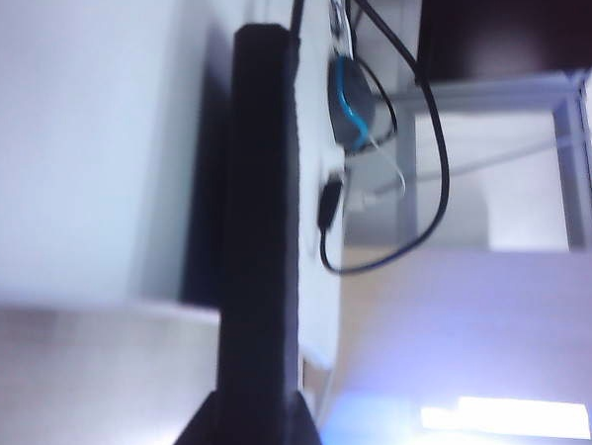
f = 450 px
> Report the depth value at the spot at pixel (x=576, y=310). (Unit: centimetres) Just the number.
56.2
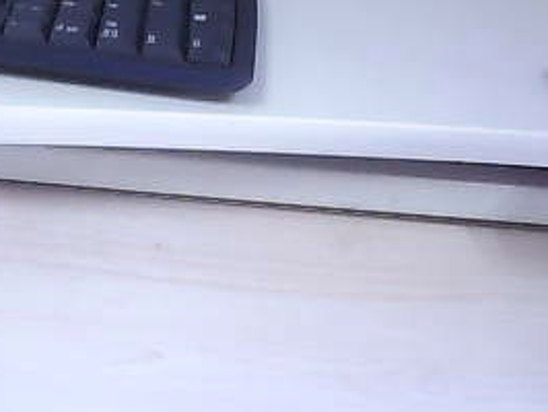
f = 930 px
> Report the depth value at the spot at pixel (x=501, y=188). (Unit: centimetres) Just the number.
45.0
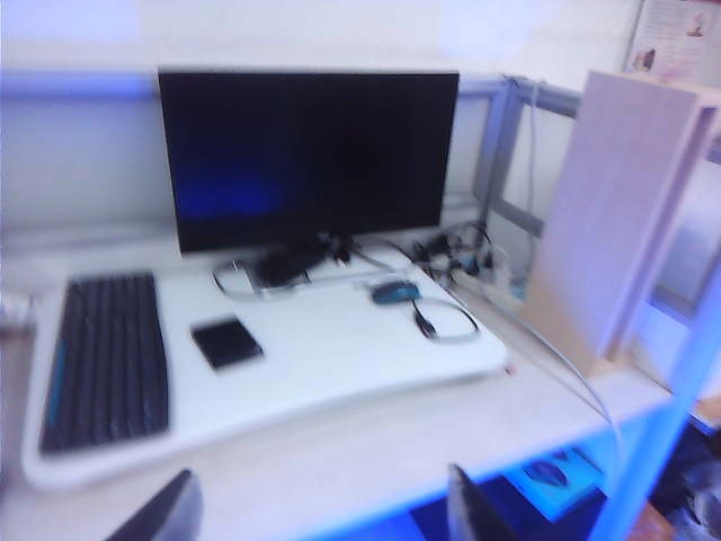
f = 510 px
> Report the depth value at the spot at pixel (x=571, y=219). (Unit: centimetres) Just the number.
90.4
